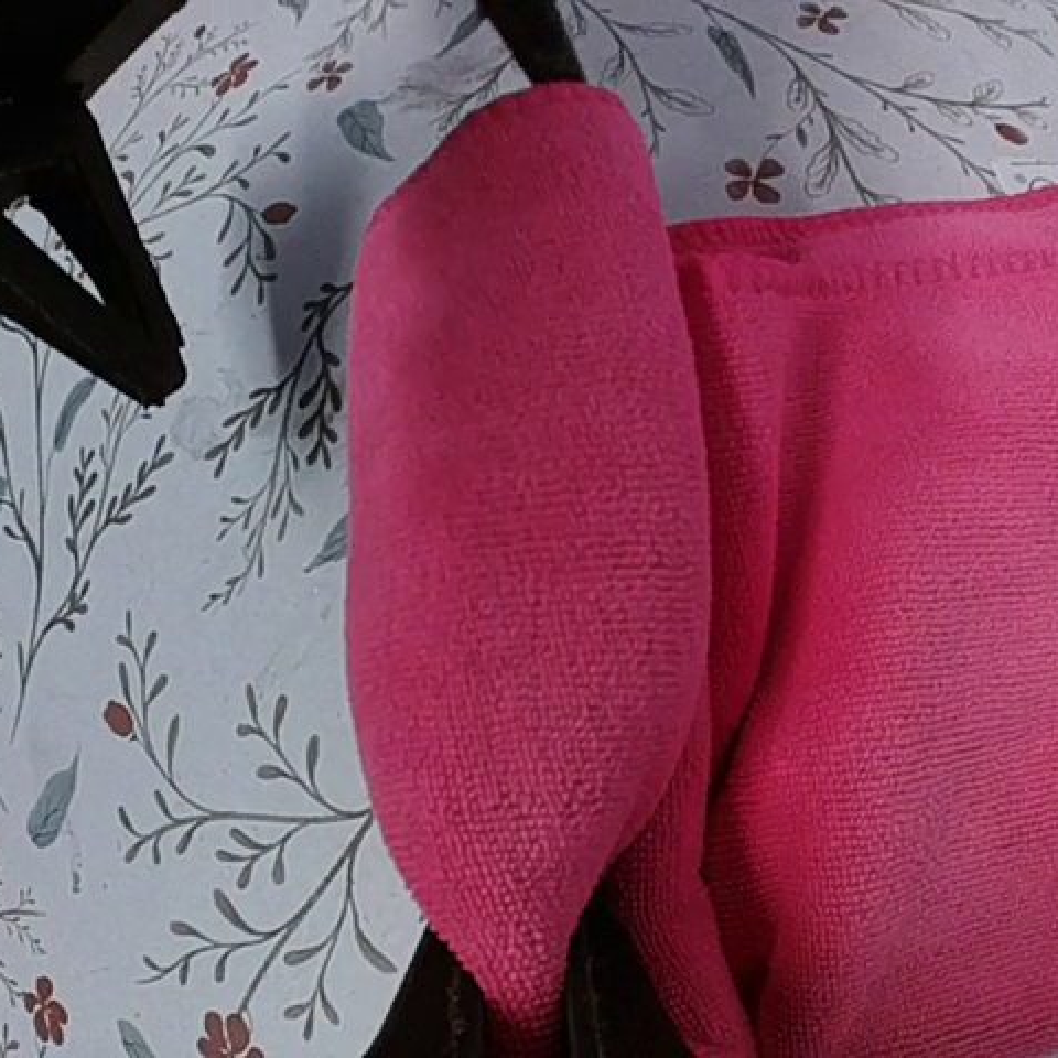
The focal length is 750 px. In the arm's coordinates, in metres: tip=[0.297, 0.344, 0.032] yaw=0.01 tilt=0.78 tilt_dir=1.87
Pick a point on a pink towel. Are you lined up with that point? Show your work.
Pink towel: at (785, 607)
Going straight down, the gripper lands at: (569, 877)
Error right in the image ≈ 0.037 m
Error up in the image ≈ 0.042 m
Image right, in the arm's axes = (cos(yaw), sin(yaw)) = (cos(0.01), sin(0.01)) = (1.000, 0.010)
Image up, in the arm's axes = (-sin(yaw), cos(yaw)) = (-0.010, 1.000)
Move = error right × image right + error up × image up = 0.037 × (1.000, 0.010) + 0.042 × (-0.010, 1.000) = (0.037, 0.042) m
New position = tip + move = (0.297, 0.344) + (0.037, 0.042) = (0.334, 0.386) m
Length of the move = √(0.037² + 0.042²) = 0.056 m
Lined up (within 0.02 m)? 0.056 ≥ 0.02, so no
